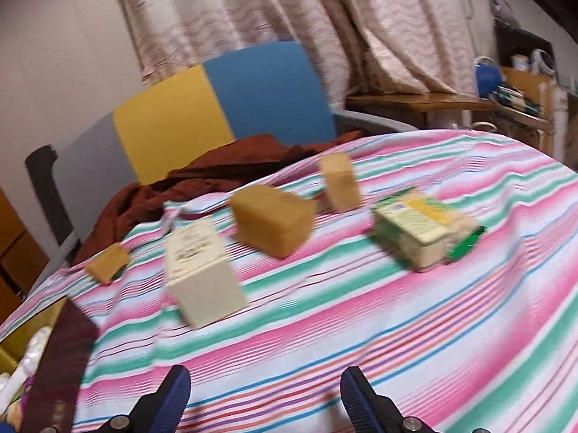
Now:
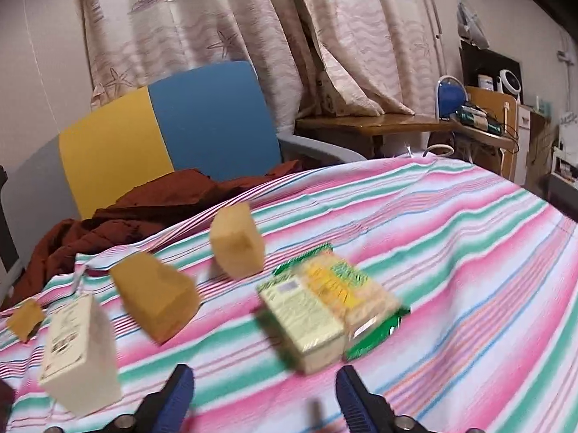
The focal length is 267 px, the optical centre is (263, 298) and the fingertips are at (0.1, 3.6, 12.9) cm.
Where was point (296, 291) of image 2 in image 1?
[405, 209]
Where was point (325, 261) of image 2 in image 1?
[416, 196]
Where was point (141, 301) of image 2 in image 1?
[271, 217]
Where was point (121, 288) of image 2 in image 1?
[243, 212]
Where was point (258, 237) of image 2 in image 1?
[355, 180]
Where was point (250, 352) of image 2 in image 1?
[370, 259]
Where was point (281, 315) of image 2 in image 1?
[401, 221]
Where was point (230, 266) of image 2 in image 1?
[338, 200]
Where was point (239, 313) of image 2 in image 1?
[352, 233]
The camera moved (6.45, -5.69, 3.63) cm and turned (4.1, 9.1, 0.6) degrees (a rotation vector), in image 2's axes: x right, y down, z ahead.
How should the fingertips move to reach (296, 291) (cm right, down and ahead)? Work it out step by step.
Same point in image 1: (405, 209)
Lens distortion: too large to triangulate
Depth: about 18.1 cm
Right of the camera = (x - centre x) * depth / focal length = (296 - 263) * 18.1 / 267 = 2.2 cm
Down from the camera = (y - centre y) * depth / focal length = (291 - 298) * 18.1 / 267 = -0.5 cm
Offset = (right, down, depth) - fingertips = (2.2, -0.5, 18.1) - (0.1, 3.6, 12.9) = (2.1, -4.1, 5.2) cm
Between the fingers? no
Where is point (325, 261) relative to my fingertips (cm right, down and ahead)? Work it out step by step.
Same point in image 1: (416, 196)
Lens distortion: too large to triangulate
Depth: about 21.5 cm
Right of the camera = (x - centre x) * depth / focal length = (325 - 263) * 21.5 / 267 = 5.0 cm
Down from the camera = (y - centre y) * depth / focal length = (261 - 298) * 21.5 / 267 = -3.0 cm
Offset = (right, down, depth) - fingertips = (5.0, -3.0, 21.5) - (0.1, 3.6, 12.9) = (4.9, -6.6, 8.6) cm
Between the fingers? no
